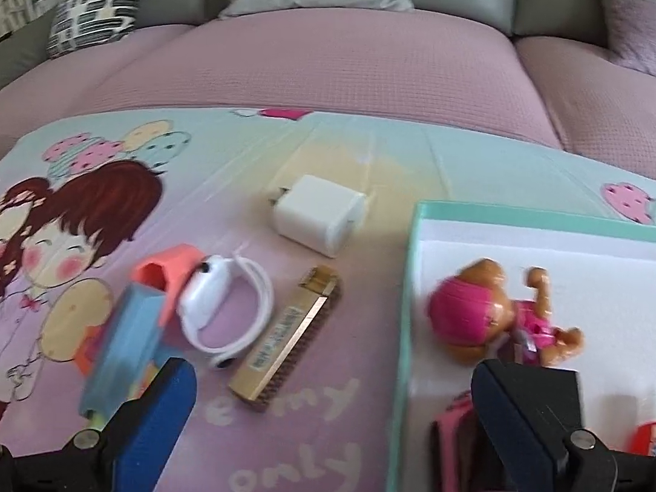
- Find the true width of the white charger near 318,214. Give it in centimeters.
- Somewhere near 5.1 cm.
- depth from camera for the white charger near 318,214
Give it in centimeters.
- The camera is 21.7 cm from the white charger near 318,214.
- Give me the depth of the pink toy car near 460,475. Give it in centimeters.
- Looks like 12.1 cm.
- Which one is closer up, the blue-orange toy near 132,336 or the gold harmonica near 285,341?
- The blue-orange toy, by the look of it.
